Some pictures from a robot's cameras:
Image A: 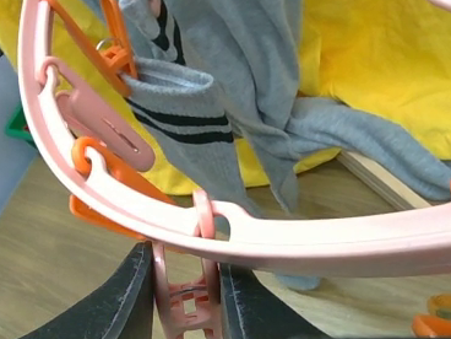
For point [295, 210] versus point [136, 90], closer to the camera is point [136, 90].
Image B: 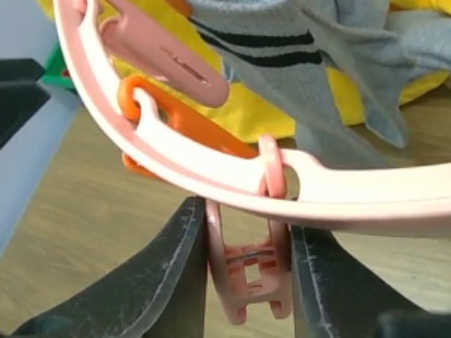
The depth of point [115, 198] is 73.5 cm.
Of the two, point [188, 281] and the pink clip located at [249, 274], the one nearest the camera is point [188, 281].
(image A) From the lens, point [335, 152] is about 52.9 cm away.
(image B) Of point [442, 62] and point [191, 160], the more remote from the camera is point [442, 62].
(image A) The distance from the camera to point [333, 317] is 45.8 cm.
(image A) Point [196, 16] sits 40.9 cm from the camera.
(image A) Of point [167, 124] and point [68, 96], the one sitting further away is point [167, 124].
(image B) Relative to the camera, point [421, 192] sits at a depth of 10.2 cm.
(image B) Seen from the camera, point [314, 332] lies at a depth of 7.2 cm.
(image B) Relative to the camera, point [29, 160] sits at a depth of 88.7 cm.
